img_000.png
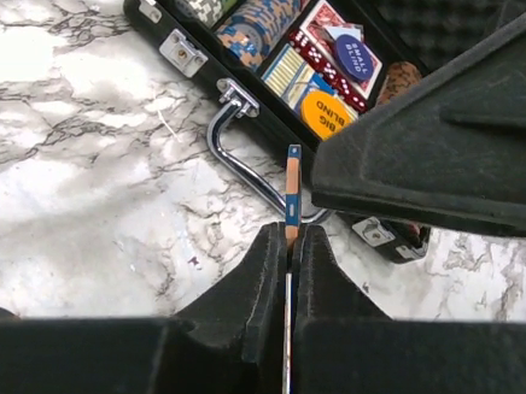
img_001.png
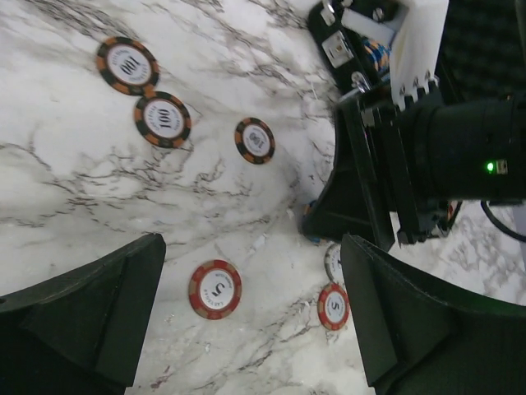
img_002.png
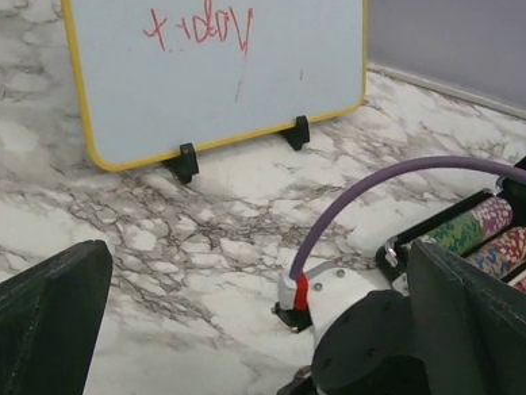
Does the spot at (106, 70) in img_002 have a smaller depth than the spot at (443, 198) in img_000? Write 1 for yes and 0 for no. 0
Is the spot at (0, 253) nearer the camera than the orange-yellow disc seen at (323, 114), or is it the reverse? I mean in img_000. The spot at (0, 253).
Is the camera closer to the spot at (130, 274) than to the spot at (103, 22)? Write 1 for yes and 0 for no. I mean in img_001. 1
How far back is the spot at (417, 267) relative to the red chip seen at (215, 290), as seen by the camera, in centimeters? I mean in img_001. 17.1 centimetres.
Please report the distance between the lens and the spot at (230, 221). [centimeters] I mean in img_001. 24.0 centimetres.
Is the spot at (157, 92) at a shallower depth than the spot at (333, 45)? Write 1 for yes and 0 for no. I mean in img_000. 1
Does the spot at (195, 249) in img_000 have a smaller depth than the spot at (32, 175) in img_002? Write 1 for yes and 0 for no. 1
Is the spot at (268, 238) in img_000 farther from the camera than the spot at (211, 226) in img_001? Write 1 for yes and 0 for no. 0
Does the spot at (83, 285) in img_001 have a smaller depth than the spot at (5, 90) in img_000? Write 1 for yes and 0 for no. 1
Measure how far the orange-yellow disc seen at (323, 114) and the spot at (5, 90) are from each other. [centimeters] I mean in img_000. 20.7 centimetres.
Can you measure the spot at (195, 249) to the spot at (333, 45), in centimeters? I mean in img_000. 22.8 centimetres.
